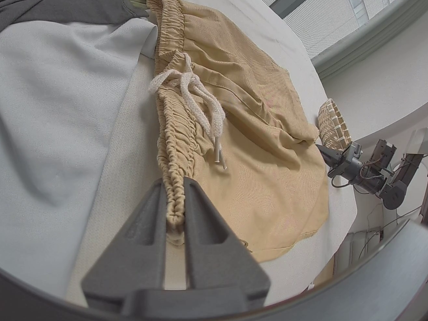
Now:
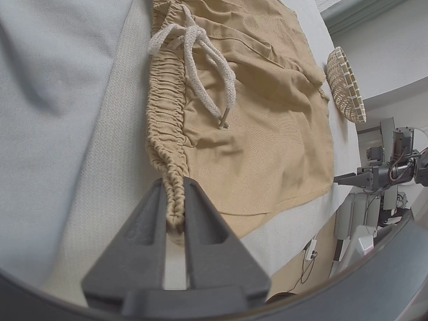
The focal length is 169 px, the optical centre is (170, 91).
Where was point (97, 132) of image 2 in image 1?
[90, 219]
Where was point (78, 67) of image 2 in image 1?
[74, 161]
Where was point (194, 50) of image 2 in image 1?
moved
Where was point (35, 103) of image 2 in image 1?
[34, 194]
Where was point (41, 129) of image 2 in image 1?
[40, 219]
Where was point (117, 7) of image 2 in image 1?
[114, 93]
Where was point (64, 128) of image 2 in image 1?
[61, 219]
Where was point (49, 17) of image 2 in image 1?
[46, 107]
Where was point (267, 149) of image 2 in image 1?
[255, 223]
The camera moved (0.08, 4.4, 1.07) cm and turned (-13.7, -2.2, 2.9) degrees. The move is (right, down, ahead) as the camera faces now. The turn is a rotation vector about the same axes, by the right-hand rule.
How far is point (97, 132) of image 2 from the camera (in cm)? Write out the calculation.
Same point in image 1: (90, 219)
Lens distortion: too large to triangulate
Depth by eye: about 11.5 cm
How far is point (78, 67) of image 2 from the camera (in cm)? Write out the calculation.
Same point in image 1: (74, 161)
Lens distortion: too large to triangulate
Depth by eye: about 10.9 cm
